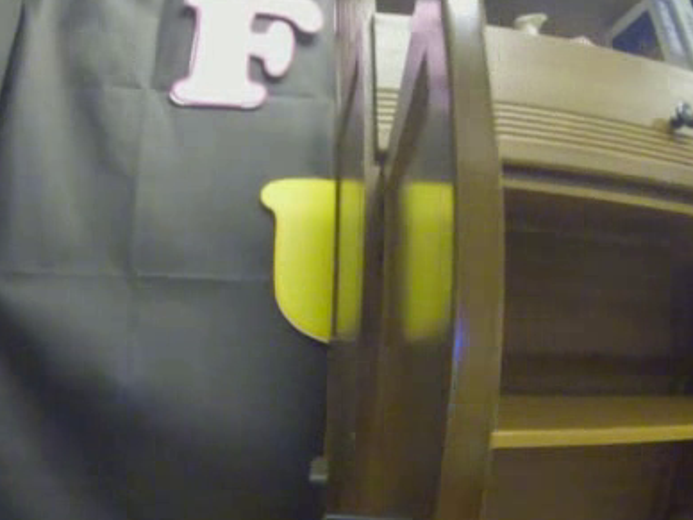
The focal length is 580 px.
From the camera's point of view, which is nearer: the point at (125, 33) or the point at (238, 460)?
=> point at (238, 460)
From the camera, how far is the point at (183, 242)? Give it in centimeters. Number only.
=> 99.7
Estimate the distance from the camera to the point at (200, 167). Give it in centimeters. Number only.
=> 103.6
